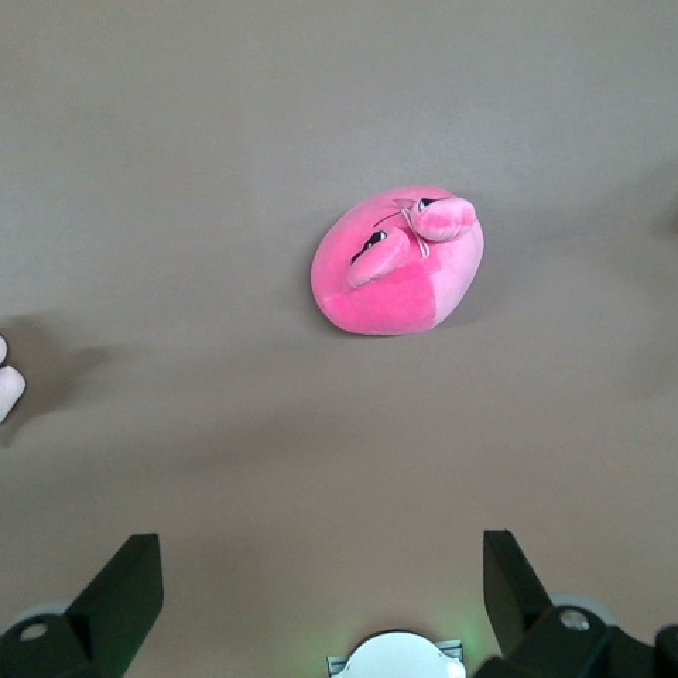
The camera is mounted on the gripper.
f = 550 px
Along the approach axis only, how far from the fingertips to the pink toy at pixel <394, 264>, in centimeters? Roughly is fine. 34 cm
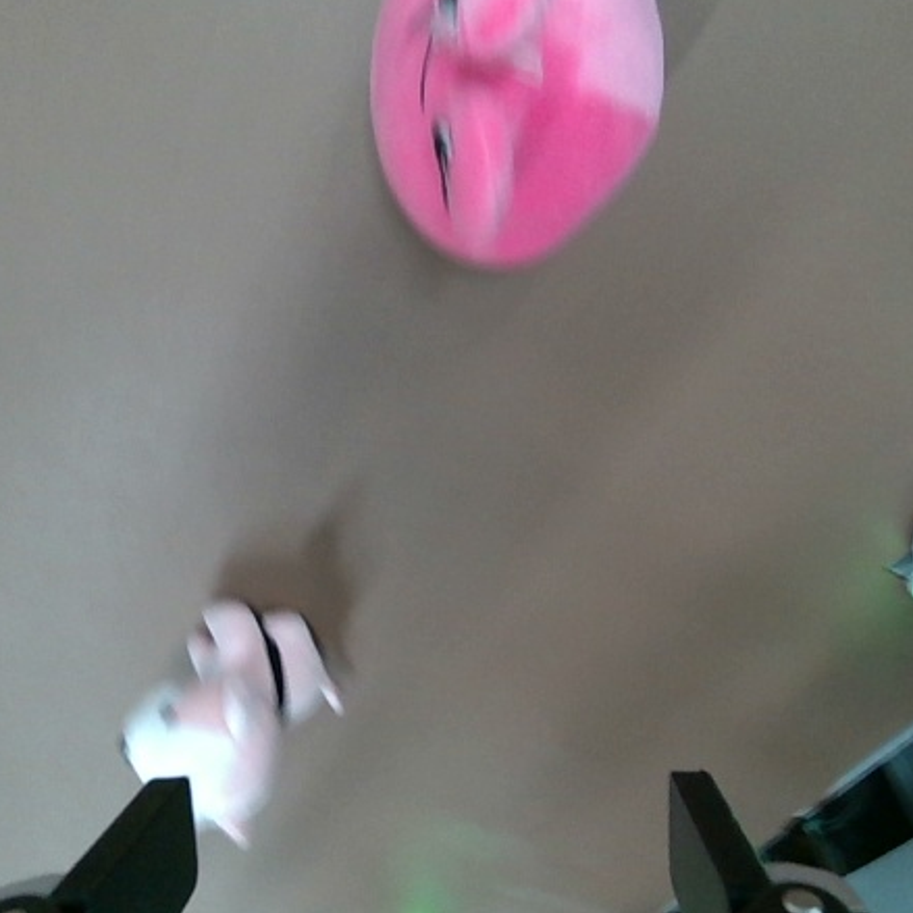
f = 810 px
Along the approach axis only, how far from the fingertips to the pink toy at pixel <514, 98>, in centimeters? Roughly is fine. 21 cm
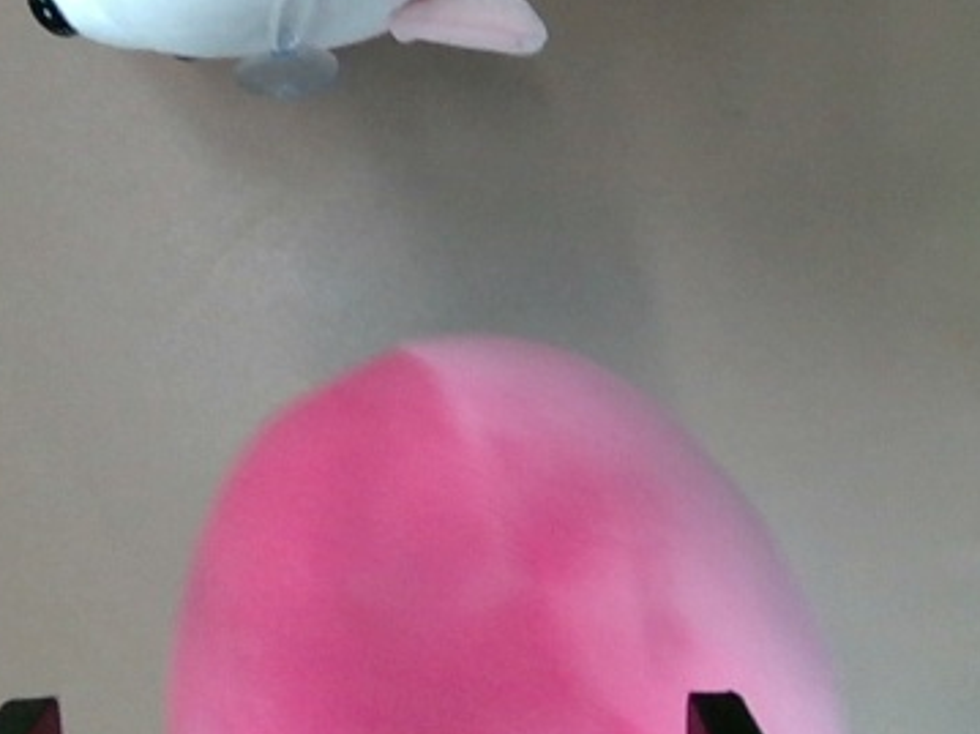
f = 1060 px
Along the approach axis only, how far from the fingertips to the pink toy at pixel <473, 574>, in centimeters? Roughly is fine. 7 cm
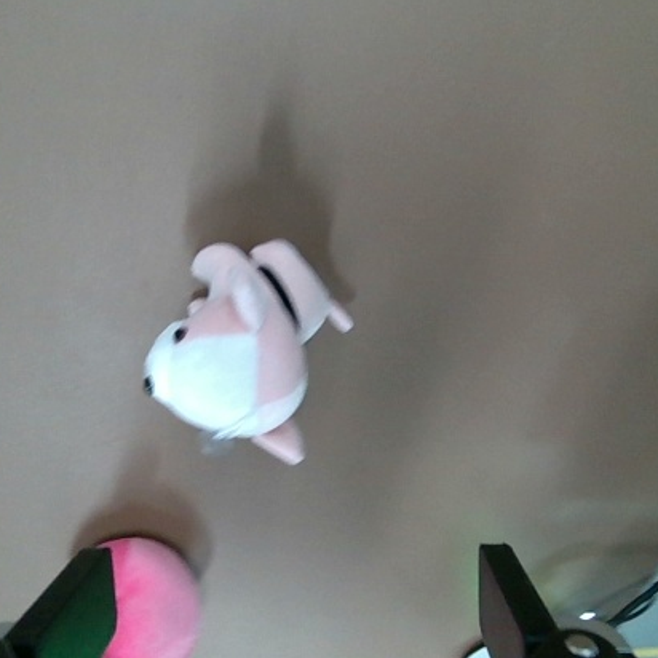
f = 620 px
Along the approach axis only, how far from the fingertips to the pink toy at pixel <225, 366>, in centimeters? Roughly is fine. 26 cm
